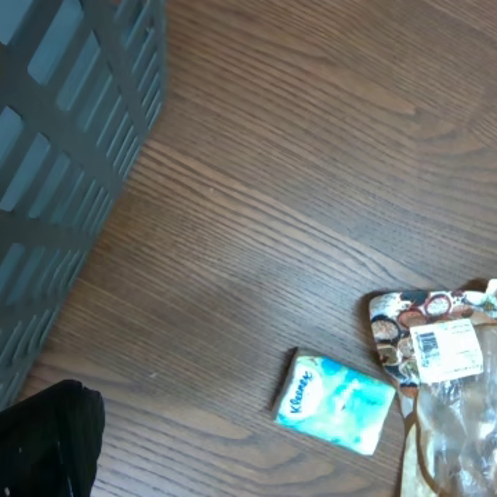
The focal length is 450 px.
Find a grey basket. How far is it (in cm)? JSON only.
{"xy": [15, 90], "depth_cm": 12.4}
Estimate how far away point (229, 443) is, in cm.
32.5
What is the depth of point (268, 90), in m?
0.347
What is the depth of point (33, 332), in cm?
26.1
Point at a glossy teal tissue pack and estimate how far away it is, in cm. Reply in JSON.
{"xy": [334, 401], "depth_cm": 31.0}
